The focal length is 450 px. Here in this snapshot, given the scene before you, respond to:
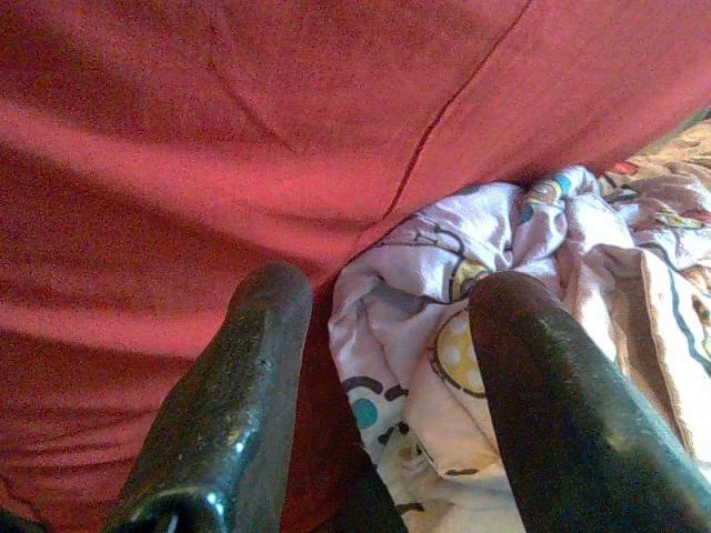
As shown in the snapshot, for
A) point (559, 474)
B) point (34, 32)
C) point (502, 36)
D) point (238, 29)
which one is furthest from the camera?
point (502, 36)

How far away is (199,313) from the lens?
248mm

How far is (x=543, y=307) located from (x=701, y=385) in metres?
0.35

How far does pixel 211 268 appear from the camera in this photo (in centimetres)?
21.5

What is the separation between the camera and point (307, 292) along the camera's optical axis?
0.10 m

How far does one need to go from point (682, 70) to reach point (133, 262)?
487mm

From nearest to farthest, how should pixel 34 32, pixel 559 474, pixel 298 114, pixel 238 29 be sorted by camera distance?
pixel 559 474 → pixel 34 32 → pixel 238 29 → pixel 298 114

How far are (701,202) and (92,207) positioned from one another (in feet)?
2.65

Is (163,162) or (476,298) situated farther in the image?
(163,162)

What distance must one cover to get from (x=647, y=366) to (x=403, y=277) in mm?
205

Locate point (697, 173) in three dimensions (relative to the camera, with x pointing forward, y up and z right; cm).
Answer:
(77.1, 16.5, 59.9)

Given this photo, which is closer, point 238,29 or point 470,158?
point 238,29

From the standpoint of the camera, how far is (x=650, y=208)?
67.7cm

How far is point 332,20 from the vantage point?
13.5 cm

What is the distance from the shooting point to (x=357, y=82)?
0.17m

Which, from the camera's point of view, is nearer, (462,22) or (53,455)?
(462,22)

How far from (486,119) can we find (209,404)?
25.7 centimetres

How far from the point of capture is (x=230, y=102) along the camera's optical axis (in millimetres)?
141

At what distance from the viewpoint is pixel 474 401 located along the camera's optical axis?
1.107 feet

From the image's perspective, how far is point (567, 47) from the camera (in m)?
0.24

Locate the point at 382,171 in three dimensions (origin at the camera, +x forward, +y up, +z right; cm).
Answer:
(24.1, 5.2, 1.5)

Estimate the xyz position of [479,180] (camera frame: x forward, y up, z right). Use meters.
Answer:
(0.444, 0.087, 0.124)

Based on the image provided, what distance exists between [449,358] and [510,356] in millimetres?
283
